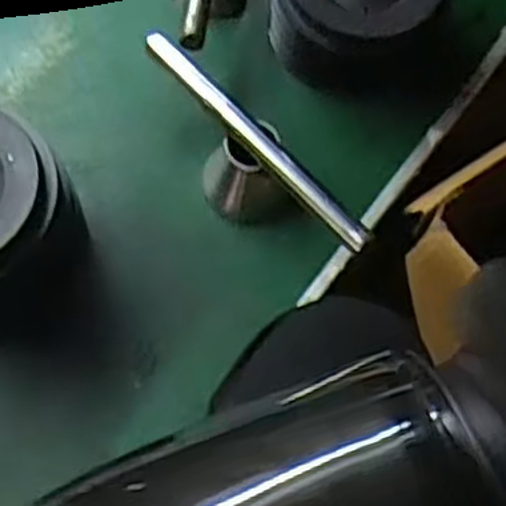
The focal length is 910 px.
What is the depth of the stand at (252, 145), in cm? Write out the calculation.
Edges: (147, 36), (364, 244)
Real size ≈ 20.1 cm
Size in pixels = √((364 − 147)² + (244 − 36)²) = 301 px
Distance from the camera = focal length × real size ÷ size in pixels = 910 × 20.1 ÷ 301 = 60.8 cm
